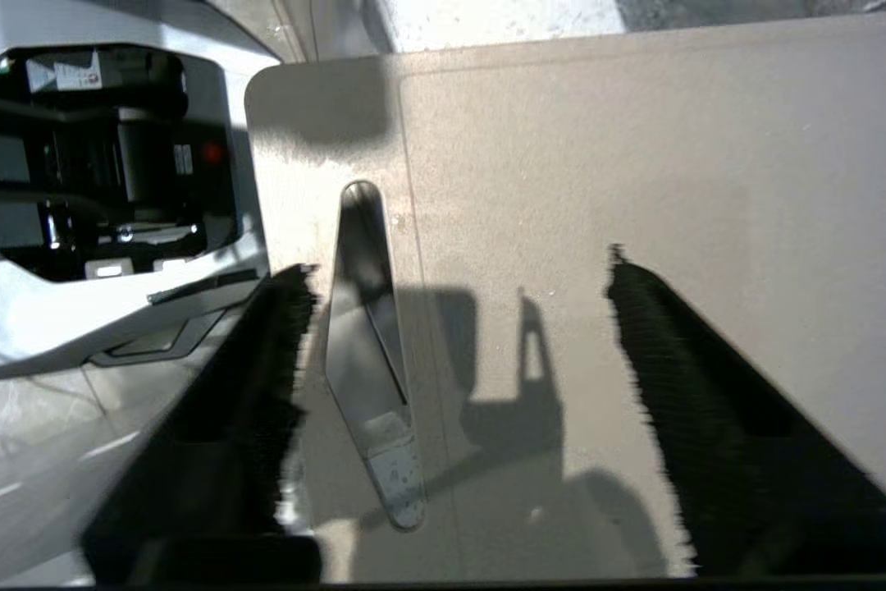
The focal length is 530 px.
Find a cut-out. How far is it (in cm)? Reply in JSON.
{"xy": [369, 327], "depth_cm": 22.5}
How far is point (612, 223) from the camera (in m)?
0.222
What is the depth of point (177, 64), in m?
0.774
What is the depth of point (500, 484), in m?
0.223
